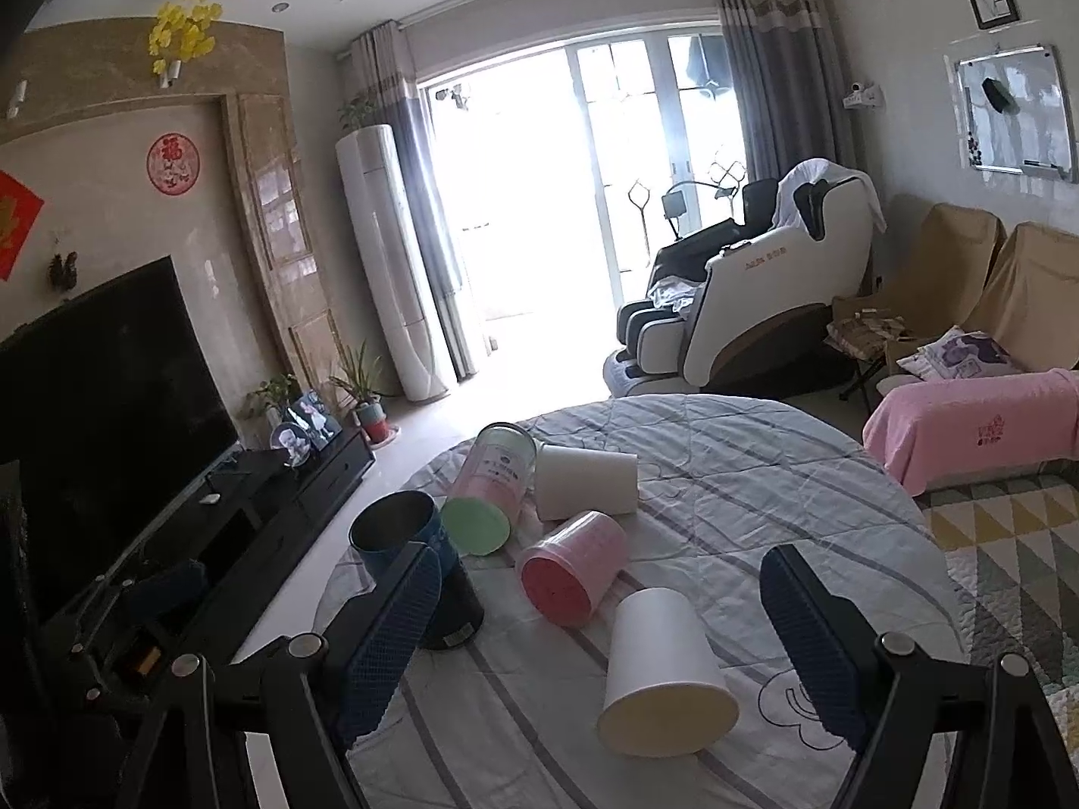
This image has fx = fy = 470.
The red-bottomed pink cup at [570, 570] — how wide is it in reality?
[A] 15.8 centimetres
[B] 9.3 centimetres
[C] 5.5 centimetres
C
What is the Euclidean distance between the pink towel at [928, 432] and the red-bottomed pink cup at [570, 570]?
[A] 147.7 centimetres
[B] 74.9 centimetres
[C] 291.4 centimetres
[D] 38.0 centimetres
B
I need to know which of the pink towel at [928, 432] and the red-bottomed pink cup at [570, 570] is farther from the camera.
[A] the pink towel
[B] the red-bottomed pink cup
A
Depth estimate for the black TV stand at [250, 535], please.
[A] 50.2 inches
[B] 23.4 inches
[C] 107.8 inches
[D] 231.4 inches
A
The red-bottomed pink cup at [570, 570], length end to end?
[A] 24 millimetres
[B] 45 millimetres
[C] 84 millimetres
C
